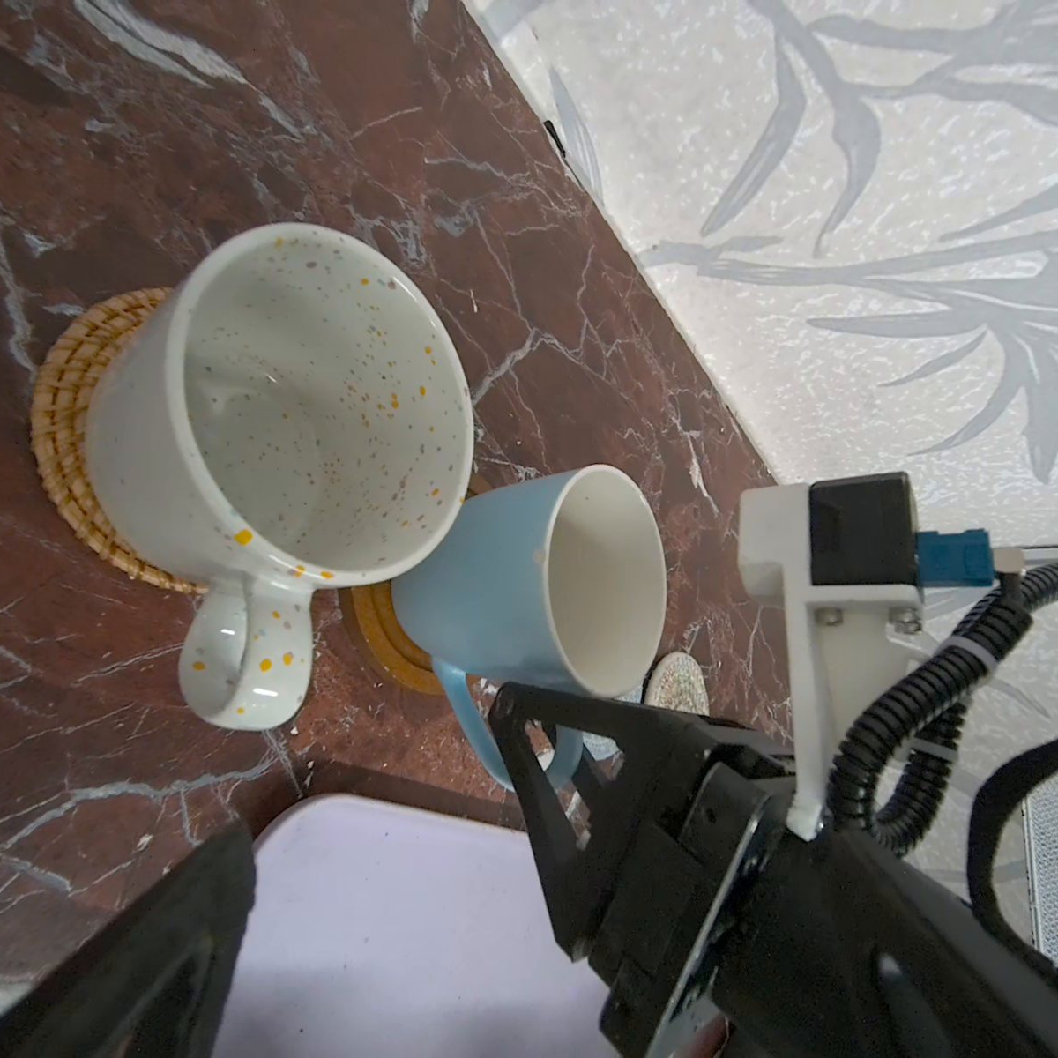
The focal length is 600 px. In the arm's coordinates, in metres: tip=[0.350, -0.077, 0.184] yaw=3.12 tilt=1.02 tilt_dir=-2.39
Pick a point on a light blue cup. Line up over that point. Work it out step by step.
Light blue cup: at (501, 585)
Where the gripper would land: (144, 748)
Gap right in the image ≈ 0.075 m
Gap up in the image ≈ 0.051 m
Image right, in the arm's axes = (cos(yaw), sin(yaw)) = (cos(3.12), sin(3.12)) = (-1.000, 0.022)
Image up, in the arm's axes = (-sin(yaw), cos(yaw)) = (-0.022, -1.000)
Move = gap right × image right + gap up × image up = 0.075 × (-1.000, 0.022) + 0.051 × (-0.022, -1.000) = (-0.076, -0.049) m
New position = tip + move = (0.350, -0.077) + (-0.076, -0.049) = (0.274, -0.126) m
Distance to move = √((-0.076)² + (-0.049)²) = 0.090 m
Already lined up (within 0.02 m)? 0.090 ≥ 0.02, so no
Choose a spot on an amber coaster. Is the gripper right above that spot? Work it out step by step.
Amber coaster: at (376, 631)
Where the gripper would land: (144, 748)
Gap right in the image ≈ 0.083 m
Gap up in the image ≈ 0.037 m
Image right, in the arm's axes = (cos(yaw), sin(yaw)) = (cos(3.12), sin(3.12)) = (-1.000, 0.022)
Image up, in the arm's axes = (-sin(yaw), cos(yaw)) = (-0.022, -1.000)
Move = gap right × image right + gap up × image up = 0.083 × (-1.000, 0.022) + 0.037 × (-0.022, -1.000) = (-0.084, -0.035) m
New position = tip + move = (0.350, -0.077) + (-0.084, -0.035) = (0.266, -0.112) m
Distance to move = √((-0.084)² + (-0.035)²) = 0.091 m
Lined up (within 0.02 m)? 0.091 ≥ 0.02, so no
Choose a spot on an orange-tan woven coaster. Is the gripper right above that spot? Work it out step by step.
Orange-tan woven coaster: at (60, 430)
Where the gripper would land: (144, 748)
Gap right in the image ≈ -0.035 m
Gap up in the image ≈ 0.095 m
Image right, in the arm's axes = (cos(yaw), sin(yaw)) = (cos(3.12), sin(3.12)) = (-1.000, 0.022)
Image up, in the arm's axes = (-sin(yaw), cos(yaw)) = (-0.022, -1.000)
Move = gap right × image right + gap up × image up = -0.035 × (-1.000, 0.022) + 0.095 × (-0.022, -1.000) = (0.033, -0.096) m
New position = tip + move = (0.350, -0.077) + (0.033, -0.096) = (0.383, -0.173) m
Distance to move = √(0.033² + (-0.096)²) = 0.102 m
Lined up (within 0.02 m)? 0.102 ≥ 0.02, so no
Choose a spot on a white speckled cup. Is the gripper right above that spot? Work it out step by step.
White speckled cup: at (291, 412)
Where the gripper would land: (144, 748)
Gap right in the image ≈ 0.033 m
Gap up in the image ≈ 0.118 m
Image right, in the arm's axes = (cos(yaw), sin(yaw)) = (cos(3.12), sin(3.12)) = (-1.000, 0.022)
Image up, in the arm's axes = (-sin(yaw), cos(yaw)) = (-0.022, -1.000)
Move = gap right × image right + gap up × image up = 0.033 × (-1.000, 0.022) + 0.118 × (-0.022, -1.000) = (-0.036, -0.117) m
New position = tip + move = (0.350, -0.077) + (-0.036, -0.117) = (0.314, -0.194) m
Distance to move = √((-0.036)² + (-0.117)²) = 0.122 m
Lined up (within 0.02 m)? 0.122 ≥ 0.02, so no
